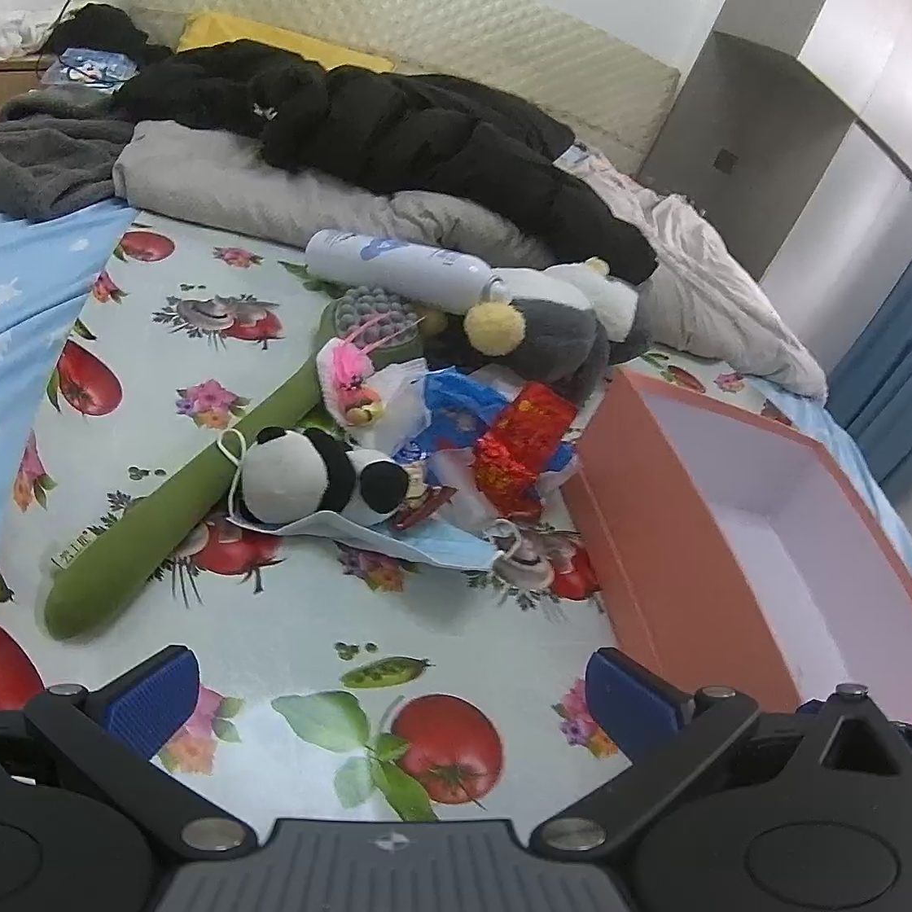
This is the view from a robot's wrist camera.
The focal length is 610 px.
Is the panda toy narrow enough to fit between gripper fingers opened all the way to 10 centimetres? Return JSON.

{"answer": true}

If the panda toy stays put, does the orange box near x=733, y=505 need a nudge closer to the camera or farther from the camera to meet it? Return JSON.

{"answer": "closer"}

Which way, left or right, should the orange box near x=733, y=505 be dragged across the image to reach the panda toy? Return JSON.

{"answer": "left"}

